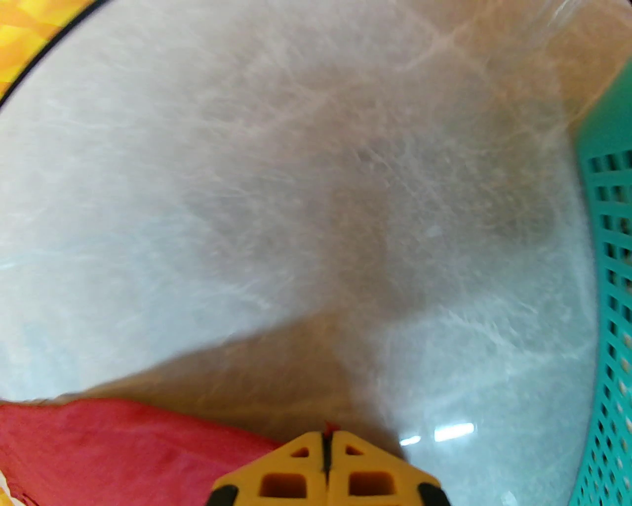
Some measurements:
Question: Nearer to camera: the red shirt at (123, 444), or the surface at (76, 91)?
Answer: surface at (76, 91)

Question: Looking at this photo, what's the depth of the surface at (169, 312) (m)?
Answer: 0.123

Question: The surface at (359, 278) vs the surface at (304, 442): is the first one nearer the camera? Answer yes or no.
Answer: No.

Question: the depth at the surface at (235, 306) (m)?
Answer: 0.118

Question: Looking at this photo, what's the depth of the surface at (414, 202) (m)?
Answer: 0.106

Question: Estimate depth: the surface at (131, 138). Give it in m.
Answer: 0.112

